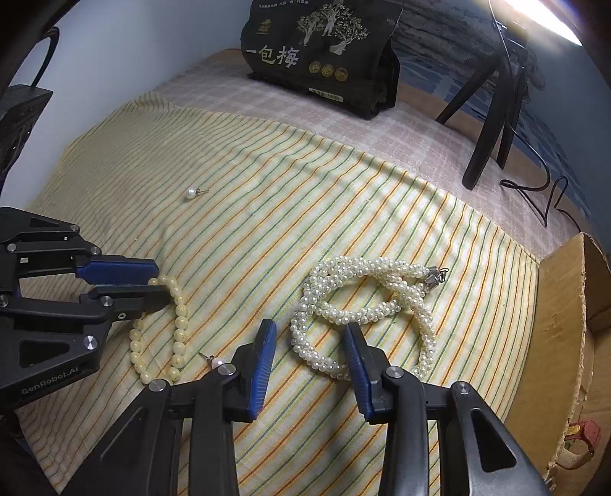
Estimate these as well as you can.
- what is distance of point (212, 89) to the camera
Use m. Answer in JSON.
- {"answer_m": 0.25}
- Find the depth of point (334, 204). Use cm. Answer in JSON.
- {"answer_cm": 16}
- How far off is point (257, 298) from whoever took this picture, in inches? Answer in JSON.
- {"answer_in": 5}
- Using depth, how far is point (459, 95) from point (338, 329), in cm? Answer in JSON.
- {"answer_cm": 30}
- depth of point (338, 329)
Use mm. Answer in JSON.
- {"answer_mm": 121}
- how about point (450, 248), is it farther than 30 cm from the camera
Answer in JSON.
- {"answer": false}
